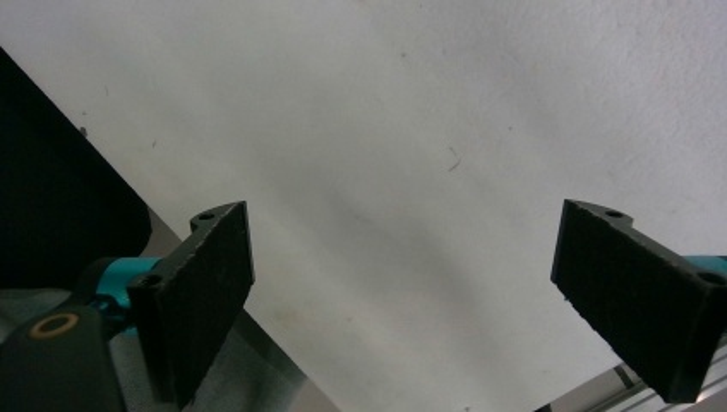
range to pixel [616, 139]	0.13 m
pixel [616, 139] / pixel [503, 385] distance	0.11 m
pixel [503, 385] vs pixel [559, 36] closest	pixel [559, 36]
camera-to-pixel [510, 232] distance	0.14 m
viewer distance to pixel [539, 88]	0.13 m
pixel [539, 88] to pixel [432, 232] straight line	0.06 m
